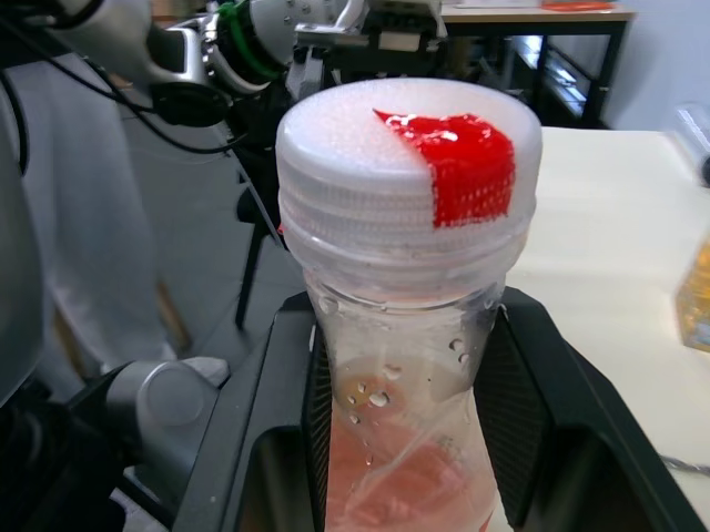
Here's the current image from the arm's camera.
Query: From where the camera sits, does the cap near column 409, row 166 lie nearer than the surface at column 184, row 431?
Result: yep
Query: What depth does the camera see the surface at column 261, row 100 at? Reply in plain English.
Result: Roughly 374 millimetres from the viewpoint.
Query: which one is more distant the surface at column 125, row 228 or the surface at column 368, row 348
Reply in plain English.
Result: The surface at column 125, row 228.
